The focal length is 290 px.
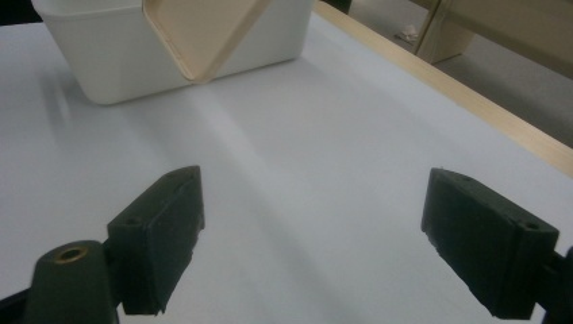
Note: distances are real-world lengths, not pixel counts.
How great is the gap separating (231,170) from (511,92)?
216.5cm

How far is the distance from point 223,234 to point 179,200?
14.8 centimetres

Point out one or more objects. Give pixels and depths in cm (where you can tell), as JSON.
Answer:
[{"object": "white bin", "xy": [102, 61], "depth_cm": 26.0}, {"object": "case", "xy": [196, 34]}]

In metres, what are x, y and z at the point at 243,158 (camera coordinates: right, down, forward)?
(-0.039, -0.003, 0.271)

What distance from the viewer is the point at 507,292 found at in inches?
2.63

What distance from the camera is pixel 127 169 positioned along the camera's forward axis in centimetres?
24.9

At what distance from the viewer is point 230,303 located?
7.36 inches

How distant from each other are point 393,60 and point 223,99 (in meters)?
0.306

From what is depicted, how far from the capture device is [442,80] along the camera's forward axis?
1.451ft

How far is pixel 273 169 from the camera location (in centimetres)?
26.7

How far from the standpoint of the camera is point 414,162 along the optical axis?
291 mm

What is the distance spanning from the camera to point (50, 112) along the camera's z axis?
0.925 ft

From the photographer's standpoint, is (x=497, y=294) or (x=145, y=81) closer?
(x=497, y=294)

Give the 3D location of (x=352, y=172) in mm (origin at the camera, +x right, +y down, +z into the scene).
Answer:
(61, 10, 274)

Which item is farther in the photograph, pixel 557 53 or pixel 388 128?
pixel 557 53

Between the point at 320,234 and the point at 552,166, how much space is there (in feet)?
0.872

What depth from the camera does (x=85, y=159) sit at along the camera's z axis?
250 millimetres

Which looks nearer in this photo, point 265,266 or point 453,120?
point 265,266
